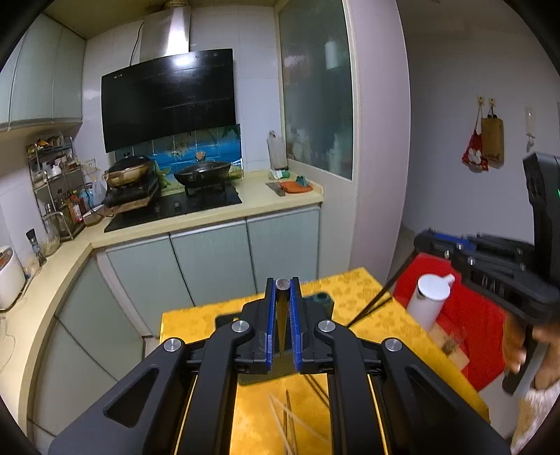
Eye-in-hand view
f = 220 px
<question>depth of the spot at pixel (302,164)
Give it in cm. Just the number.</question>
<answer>121.4</answer>
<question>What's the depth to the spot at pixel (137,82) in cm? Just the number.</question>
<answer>81.4</answer>
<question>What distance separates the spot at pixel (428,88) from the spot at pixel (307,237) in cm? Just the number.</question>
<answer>185.8</answer>
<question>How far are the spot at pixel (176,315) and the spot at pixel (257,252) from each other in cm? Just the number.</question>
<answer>59.1</answer>
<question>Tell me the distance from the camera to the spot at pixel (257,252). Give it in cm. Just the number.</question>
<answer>107.8</answer>
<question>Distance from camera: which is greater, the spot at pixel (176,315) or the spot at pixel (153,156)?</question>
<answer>spot at pixel (153,156)</answer>
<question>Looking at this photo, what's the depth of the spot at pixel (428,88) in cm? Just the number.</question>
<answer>129.9</answer>
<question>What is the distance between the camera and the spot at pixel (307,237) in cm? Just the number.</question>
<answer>114.4</answer>
